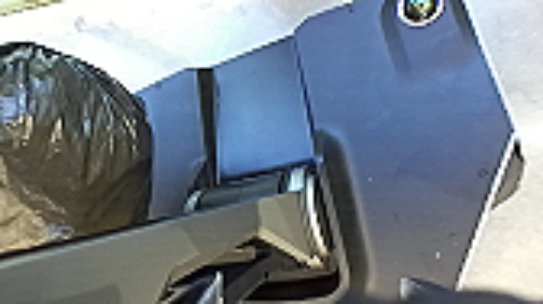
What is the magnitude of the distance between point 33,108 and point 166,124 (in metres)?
0.280

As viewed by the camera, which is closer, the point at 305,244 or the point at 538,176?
the point at 305,244

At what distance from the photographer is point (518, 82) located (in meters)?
0.567

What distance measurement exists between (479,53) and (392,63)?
0.321 feet

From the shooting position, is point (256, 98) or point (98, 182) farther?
point (256, 98)

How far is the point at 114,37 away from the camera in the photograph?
1002mm

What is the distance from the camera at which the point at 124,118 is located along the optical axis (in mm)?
335

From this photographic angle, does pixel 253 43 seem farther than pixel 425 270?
Yes

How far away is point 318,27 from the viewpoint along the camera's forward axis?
0.447 meters

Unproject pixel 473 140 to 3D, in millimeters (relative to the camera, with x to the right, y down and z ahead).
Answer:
(237, -13, 341)

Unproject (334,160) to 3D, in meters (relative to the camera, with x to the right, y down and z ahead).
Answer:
(0.086, 0.011, 0.395)

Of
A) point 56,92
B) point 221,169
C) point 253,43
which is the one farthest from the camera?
point 253,43

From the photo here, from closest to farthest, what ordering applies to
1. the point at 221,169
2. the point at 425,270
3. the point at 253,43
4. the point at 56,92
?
the point at 56,92 < the point at 425,270 < the point at 221,169 < the point at 253,43

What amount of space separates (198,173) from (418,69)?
367mm

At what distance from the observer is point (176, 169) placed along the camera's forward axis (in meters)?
0.517

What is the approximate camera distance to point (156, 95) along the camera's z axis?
1.856ft

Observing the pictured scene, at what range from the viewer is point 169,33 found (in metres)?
0.911

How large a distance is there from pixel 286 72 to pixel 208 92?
0.152 m

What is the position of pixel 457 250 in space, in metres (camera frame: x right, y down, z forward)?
(0.212, 0.112, 0.331)

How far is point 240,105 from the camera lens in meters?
0.530

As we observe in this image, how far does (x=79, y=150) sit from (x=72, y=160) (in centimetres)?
1.1

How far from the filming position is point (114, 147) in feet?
1.041

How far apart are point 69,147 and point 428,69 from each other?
1.381 feet
